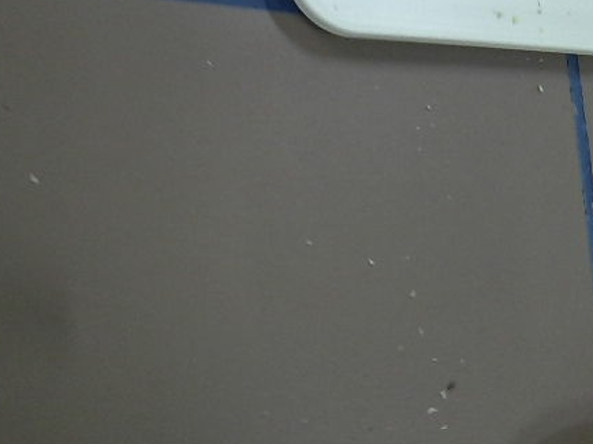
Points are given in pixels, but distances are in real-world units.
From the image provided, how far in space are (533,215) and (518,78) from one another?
83mm

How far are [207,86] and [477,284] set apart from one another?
0.178 meters

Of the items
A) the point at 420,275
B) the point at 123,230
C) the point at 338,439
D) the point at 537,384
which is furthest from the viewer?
the point at 537,384

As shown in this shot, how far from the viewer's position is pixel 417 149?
34.3 cm

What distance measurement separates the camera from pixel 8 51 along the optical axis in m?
0.263

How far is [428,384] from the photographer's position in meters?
0.326

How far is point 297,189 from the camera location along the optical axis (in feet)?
1.016

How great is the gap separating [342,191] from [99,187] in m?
0.118

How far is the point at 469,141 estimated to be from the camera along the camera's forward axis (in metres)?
0.359

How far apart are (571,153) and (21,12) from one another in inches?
12.41

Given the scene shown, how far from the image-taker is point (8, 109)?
26.0 cm

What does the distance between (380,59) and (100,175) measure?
0.162m

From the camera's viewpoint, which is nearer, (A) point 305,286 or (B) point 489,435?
(A) point 305,286

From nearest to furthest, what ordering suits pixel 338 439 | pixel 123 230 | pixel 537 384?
pixel 123 230, pixel 338 439, pixel 537 384

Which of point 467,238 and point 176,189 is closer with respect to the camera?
point 176,189

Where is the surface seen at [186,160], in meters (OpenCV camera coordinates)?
(-0.050, -0.028, 0.289)

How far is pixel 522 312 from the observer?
0.358 m

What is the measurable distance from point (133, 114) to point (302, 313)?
12.1 cm

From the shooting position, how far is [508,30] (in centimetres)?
37.5

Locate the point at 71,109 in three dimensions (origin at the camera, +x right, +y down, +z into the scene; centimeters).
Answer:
(-9.7, -4.8, 27.1)

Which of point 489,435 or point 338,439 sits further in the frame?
point 489,435

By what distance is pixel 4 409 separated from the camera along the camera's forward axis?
0.245 m

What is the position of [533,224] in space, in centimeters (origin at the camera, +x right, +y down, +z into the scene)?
(13.7, 0.2, 37.0)
